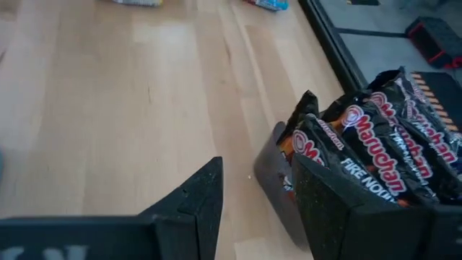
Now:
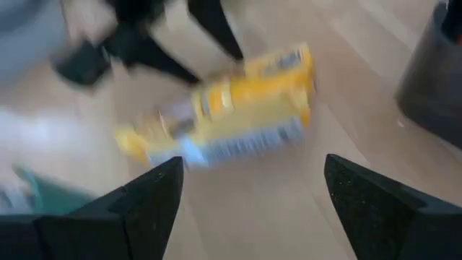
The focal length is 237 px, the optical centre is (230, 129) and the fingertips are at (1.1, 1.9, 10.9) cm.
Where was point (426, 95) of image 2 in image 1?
[265, 166]
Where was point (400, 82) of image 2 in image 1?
[259, 154]
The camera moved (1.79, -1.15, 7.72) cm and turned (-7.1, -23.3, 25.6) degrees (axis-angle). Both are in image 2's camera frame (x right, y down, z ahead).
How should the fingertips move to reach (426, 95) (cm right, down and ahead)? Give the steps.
Match in image 1: (265, 166)
Lens distortion: too large to triangulate
Estimated depth ≈ 14.7 cm
Right of the camera ≈ 12.4 cm
Down from the camera ≈ -2.2 cm
Offset = (right, down, depth) - fingertips = (12.4, -2.2, 14.7) - (1.1, 1.9, 10.9) = (11.3, -4.1, 3.8) cm
Would closing now pinch that exact spot? no
